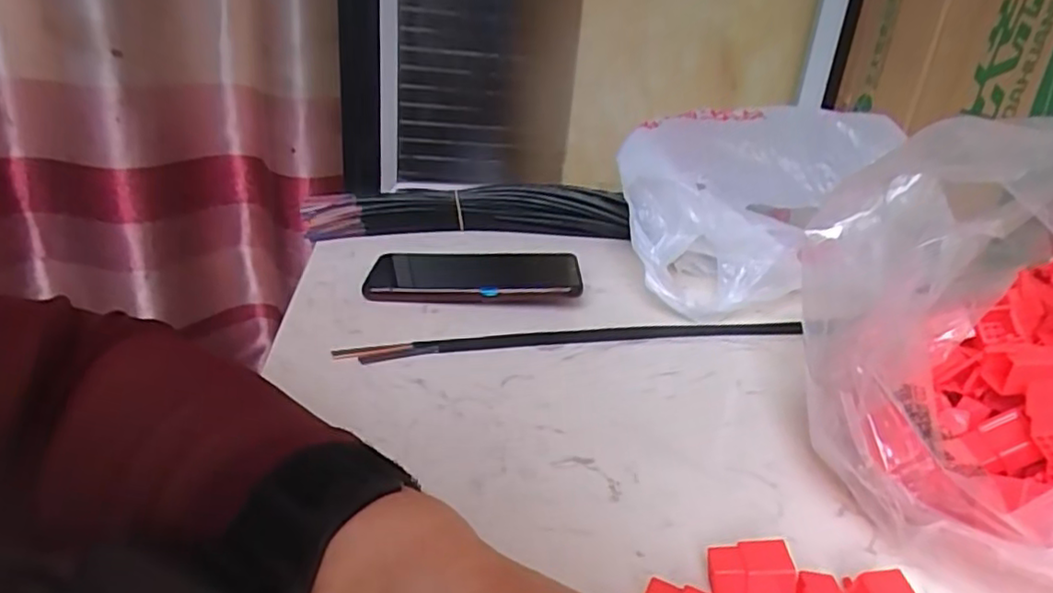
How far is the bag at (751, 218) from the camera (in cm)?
54.6
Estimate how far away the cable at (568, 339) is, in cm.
42.8
